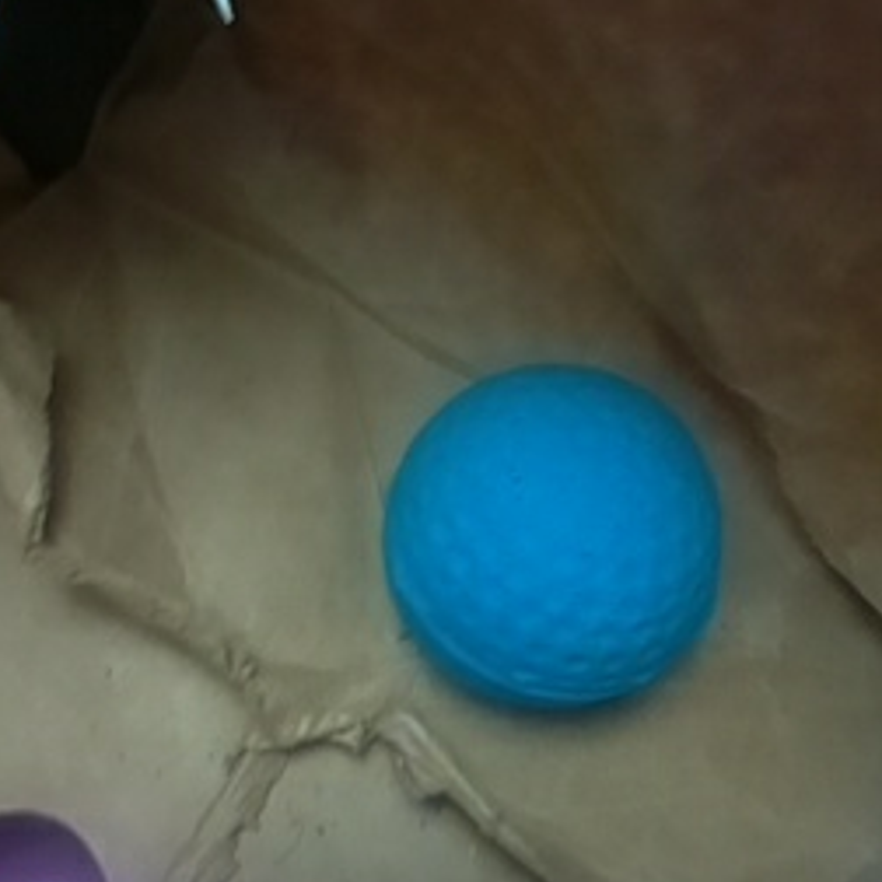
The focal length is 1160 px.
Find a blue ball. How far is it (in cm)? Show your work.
Location: (554, 530)
Edges: (553, 365), (553, 712)
Size in the image = 712 - 365 = 347 px
Real size ~ 4.2 cm
Depth = focal length * real size / size in the image = 1160 * 4.2 / 347 = 14.0 cm
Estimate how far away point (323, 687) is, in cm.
15.0
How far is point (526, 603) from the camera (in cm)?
13.4
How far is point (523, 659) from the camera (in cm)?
13.6
